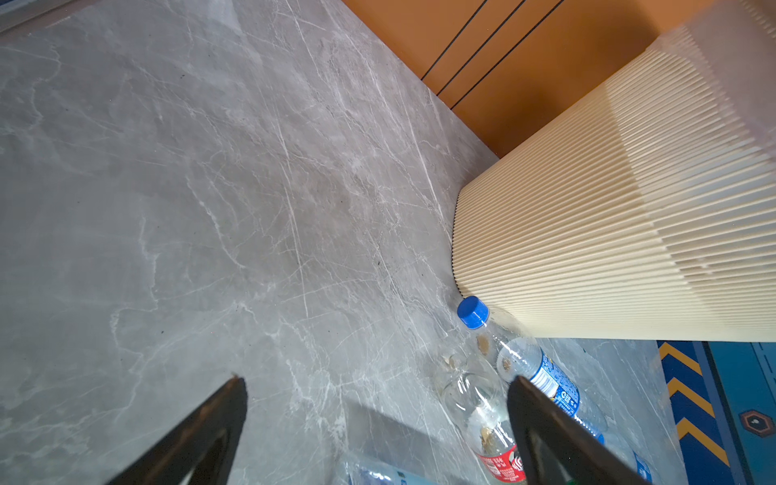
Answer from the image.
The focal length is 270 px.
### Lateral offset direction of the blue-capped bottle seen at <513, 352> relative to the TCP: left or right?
right

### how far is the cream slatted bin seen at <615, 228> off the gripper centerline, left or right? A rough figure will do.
19 centimetres right

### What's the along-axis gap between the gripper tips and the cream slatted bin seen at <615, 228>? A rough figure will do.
approximately 13 centimetres

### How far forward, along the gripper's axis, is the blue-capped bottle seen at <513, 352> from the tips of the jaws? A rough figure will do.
approximately 15 centimetres

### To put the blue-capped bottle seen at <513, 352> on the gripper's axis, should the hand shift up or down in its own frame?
down

